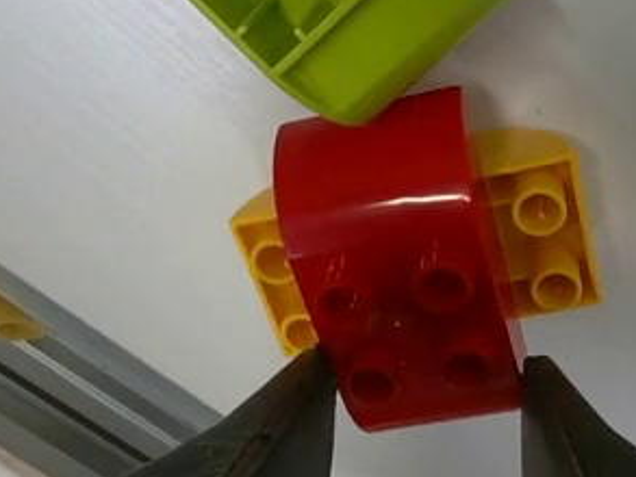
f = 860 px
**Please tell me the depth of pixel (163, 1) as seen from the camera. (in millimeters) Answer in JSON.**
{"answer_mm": 160}

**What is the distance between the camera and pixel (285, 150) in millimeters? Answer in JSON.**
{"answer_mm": 135}

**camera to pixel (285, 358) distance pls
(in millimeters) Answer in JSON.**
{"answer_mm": 196}

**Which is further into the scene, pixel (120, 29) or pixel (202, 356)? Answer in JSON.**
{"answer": "pixel (202, 356)"}

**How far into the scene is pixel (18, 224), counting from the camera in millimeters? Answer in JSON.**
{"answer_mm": 192}

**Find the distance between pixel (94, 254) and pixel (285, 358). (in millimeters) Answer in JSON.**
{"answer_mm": 47}

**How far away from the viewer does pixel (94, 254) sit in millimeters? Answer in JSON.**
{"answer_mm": 191}

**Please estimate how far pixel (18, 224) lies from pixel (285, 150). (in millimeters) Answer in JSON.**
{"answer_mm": 81}

